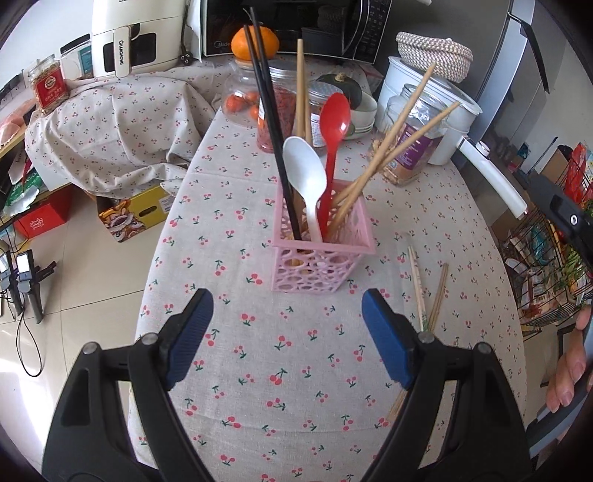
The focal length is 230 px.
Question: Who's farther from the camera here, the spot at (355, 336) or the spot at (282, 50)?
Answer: the spot at (282, 50)

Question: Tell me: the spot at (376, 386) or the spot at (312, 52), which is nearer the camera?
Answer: the spot at (376, 386)

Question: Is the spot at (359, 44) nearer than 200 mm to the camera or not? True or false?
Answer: false

